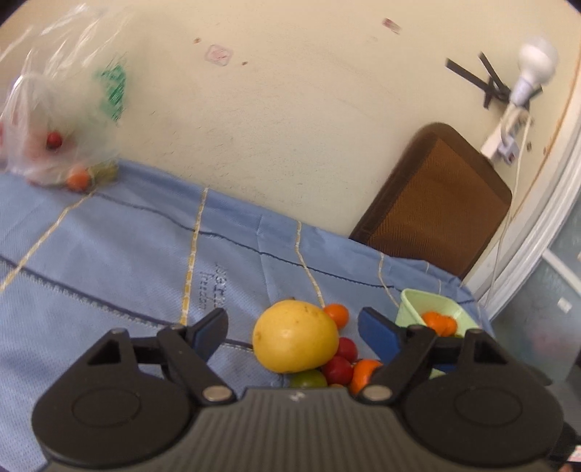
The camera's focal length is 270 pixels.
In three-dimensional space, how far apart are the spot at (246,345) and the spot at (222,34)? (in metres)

Around 0.383 m

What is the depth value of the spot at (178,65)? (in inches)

Around 11.2 in

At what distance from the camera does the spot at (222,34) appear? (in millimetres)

Around 273 mm

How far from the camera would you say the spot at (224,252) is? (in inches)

Around 12.2 in

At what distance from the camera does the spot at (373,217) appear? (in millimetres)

Around 463 mm

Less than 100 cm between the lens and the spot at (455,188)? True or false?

True

